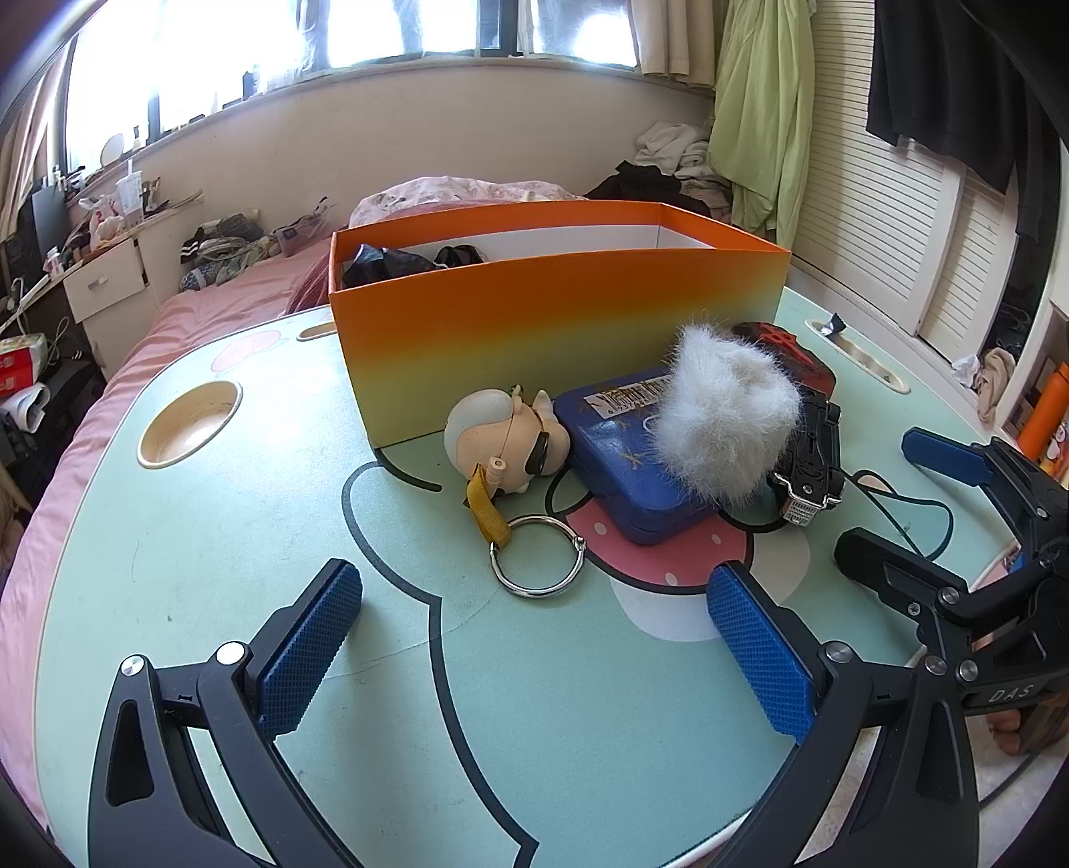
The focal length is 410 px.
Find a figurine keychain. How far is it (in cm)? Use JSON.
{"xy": [508, 445], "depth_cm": 12.2}
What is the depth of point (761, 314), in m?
0.200
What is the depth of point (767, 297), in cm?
19.2
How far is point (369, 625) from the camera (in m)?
0.103
